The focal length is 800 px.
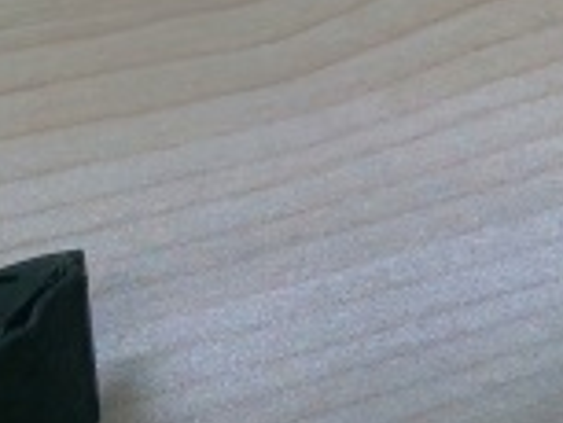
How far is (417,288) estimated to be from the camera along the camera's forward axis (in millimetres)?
112

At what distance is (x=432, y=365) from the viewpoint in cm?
10.6

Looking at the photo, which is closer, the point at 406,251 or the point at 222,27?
the point at 406,251

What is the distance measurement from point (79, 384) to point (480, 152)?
0.070 m

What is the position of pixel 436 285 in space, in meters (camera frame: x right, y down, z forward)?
(0.022, 0.011, 0.113)

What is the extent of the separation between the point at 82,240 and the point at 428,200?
0.052 m

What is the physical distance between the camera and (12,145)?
129 millimetres

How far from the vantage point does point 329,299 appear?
112 mm

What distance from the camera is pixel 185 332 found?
0.364ft

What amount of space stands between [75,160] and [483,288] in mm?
65

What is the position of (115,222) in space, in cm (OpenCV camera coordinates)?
(-2.4, 0.2, 12.0)

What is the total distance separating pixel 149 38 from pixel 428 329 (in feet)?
0.228

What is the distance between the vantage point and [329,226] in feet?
0.389

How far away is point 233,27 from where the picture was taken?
140 mm

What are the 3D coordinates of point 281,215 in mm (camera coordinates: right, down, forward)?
(0, 1, 120)

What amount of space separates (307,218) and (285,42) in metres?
0.035

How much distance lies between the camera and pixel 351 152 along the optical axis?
12.5 cm

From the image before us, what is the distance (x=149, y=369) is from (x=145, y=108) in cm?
4.5

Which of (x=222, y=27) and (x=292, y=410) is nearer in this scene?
(x=292, y=410)

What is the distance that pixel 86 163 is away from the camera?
12.6cm
